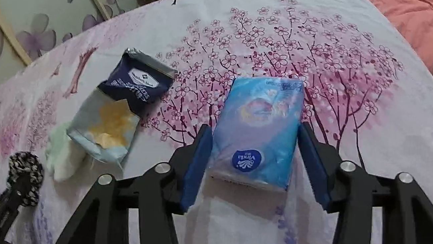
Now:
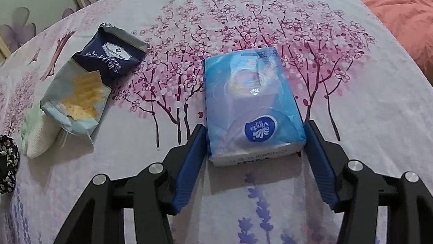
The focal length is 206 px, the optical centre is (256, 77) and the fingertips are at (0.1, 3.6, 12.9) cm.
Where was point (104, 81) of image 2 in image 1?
[132, 109]
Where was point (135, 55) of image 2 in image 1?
[162, 81]
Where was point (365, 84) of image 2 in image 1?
[392, 115]
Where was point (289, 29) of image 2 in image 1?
[319, 56]
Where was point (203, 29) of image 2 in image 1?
[232, 54]
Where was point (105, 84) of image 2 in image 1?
[134, 113]
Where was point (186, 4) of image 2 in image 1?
[213, 24]
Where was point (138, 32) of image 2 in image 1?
[164, 55]
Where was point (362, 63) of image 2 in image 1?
[391, 93]
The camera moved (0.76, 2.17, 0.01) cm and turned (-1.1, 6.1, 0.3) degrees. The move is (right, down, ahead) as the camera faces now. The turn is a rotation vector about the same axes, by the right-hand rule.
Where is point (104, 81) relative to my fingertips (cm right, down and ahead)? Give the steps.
In image 1: (132, 109)
Lens distortion: too large to triangulate
Depth by eye: about 13.5 cm
Right of the camera: about -12.5 cm
Down from the camera: about 0.3 cm
From the fingertips = (right, down, depth) - fingertips = (-12.5, 0.3, 13.5) - (0.1, 3.6, 12.9) = (-12.6, -3.3, 0.6) cm
Between the fingers? no
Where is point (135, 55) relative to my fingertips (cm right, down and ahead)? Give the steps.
In image 1: (162, 81)
Lens distortion: too large to triangulate
Depth by eye: about 16.1 cm
Right of the camera: about -10.9 cm
Down from the camera: about -1.9 cm
From the fingertips = (right, down, depth) - fingertips = (-10.9, -1.9, 16.1) - (0.1, 3.6, 12.9) = (-11.0, -5.5, 3.2) cm
Between the fingers? no
